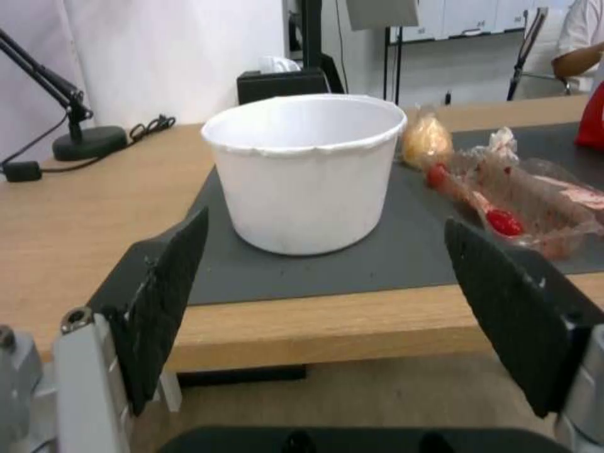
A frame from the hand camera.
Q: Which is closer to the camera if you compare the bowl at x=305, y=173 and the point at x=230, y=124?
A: bowl at x=305, y=173
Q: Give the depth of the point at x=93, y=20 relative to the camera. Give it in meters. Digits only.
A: 0.77
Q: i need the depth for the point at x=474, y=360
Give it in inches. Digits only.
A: 48
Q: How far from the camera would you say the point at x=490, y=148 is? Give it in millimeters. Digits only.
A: 497
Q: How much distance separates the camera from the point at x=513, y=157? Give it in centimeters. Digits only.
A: 46
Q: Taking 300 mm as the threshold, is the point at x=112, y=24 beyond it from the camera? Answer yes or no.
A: Yes.
